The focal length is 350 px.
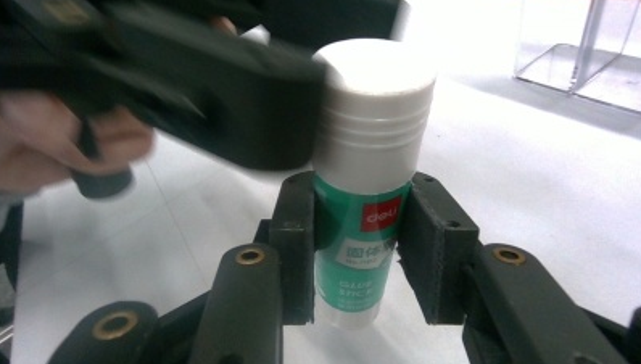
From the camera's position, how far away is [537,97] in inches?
9.10

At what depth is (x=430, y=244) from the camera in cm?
7.7

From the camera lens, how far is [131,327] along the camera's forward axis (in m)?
0.054

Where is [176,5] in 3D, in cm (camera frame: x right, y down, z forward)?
(-4.9, -6.0, 11.8)

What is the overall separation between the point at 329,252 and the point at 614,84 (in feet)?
0.716

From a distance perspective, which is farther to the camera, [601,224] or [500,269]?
[601,224]

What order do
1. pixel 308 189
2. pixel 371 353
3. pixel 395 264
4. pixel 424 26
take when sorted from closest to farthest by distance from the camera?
pixel 308 189 < pixel 371 353 < pixel 395 264 < pixel 424 26

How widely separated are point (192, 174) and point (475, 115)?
216mm

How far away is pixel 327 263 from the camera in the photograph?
9.7 cm

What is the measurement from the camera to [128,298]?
0.680 ft

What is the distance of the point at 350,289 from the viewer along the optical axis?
102 mm

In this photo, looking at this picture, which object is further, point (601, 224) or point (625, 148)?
point (625, 148)

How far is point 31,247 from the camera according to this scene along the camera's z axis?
0.264 m

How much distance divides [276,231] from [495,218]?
5.67 inches

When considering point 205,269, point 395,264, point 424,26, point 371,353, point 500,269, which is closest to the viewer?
point 500,269

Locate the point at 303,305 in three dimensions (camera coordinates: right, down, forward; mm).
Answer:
(-4, 27, 76)

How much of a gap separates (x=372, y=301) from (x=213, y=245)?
136mm

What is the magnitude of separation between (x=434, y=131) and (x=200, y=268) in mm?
174

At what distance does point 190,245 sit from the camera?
226mm

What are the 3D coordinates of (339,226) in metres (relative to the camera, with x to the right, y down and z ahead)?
(0.005, 0.011, 0.087)

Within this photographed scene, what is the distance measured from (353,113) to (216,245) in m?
0.177

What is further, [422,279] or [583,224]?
[583,224]

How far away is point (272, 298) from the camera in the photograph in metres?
0.056
